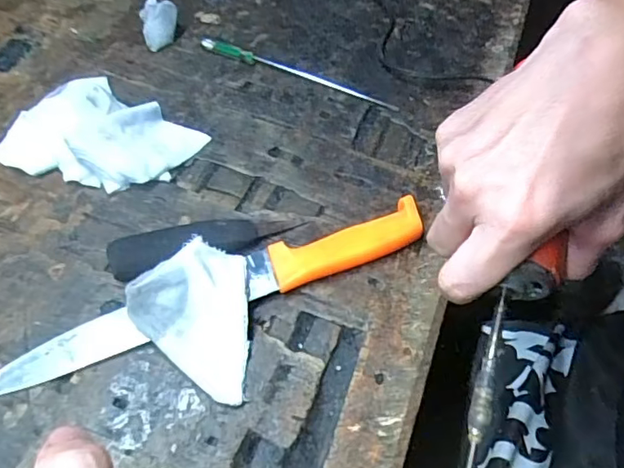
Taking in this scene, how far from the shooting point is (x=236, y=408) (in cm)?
31.4

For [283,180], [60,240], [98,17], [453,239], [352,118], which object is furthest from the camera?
[98,17]

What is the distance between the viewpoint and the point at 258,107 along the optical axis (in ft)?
1.511

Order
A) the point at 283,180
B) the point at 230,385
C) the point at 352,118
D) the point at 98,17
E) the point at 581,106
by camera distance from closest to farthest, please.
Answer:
the point at 581,106, the point at 230,385, the point at 283,180, the point at 352,118, the point at 98,17

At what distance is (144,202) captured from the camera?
1.299 ft

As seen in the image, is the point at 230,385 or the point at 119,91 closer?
the point at 230,385

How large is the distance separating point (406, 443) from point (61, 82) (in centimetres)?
40.1

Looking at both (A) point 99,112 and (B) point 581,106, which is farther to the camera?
(A) point 99,112

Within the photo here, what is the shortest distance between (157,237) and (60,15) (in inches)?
12.29

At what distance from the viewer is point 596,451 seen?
343 millimetres

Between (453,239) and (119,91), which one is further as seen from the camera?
(119,91)

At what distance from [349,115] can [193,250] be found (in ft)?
0.653

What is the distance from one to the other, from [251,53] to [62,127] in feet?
0.600

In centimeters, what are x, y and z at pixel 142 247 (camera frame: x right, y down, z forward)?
(-11.0, 0.8, 35.2)

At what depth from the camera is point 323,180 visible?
1.370ft

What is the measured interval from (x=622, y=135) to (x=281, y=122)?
11.50 inches

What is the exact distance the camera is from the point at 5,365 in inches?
12.66

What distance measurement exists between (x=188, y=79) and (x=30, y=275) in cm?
22.2

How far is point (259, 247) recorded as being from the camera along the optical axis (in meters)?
0.369

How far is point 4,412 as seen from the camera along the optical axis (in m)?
0.308

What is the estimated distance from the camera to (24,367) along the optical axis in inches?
12.57

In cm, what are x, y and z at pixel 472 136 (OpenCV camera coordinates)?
(7.3, -4.5, 23.6)

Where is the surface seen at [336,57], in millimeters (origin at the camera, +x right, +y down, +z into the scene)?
(24, -173, 508)
